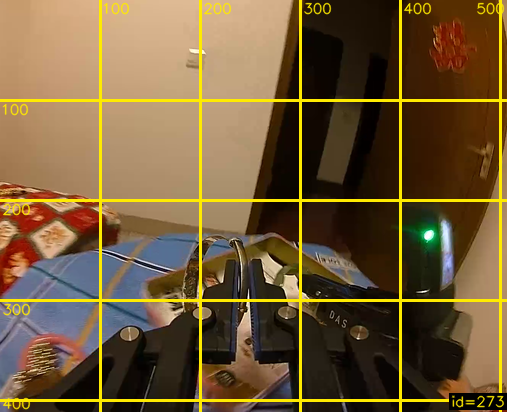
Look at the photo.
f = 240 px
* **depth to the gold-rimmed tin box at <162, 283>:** 22 cm.
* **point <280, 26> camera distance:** 98 cm.
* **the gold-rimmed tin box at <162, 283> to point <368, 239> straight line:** 148 cm.
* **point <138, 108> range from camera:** 107 cm.
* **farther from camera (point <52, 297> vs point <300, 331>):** Point <52, 297>.
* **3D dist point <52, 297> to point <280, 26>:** 138 cm.
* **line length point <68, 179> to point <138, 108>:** 67 cm.
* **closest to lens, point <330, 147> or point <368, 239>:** Point <368, 239>.
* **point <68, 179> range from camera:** 116 cm.
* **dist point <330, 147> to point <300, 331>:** 314 cm.
